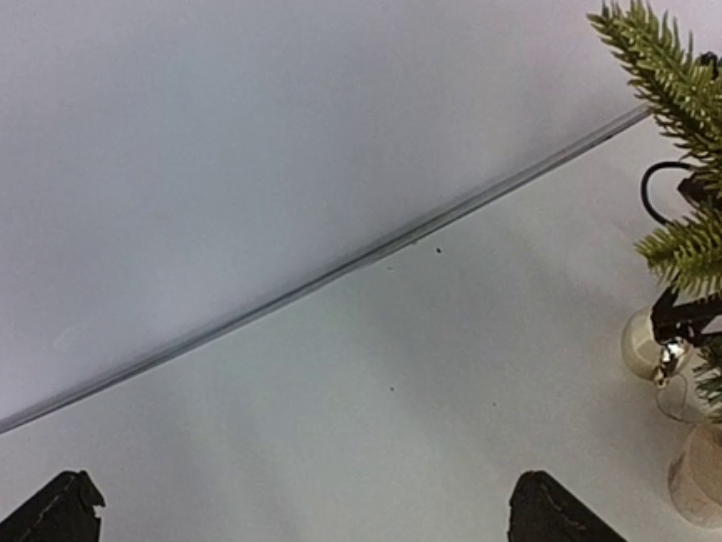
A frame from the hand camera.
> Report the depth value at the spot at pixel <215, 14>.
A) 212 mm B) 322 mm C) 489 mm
B) 322 mm
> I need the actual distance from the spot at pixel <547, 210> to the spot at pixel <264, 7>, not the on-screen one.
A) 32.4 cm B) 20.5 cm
A) 32.4 cm
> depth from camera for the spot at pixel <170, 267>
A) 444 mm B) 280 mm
A) 444 mm
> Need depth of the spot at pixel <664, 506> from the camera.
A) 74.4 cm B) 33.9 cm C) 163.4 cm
B) 33.9 cm
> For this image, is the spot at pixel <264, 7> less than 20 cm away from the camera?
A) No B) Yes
A) No
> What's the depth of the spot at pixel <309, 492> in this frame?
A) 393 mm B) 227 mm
A) 393 mm
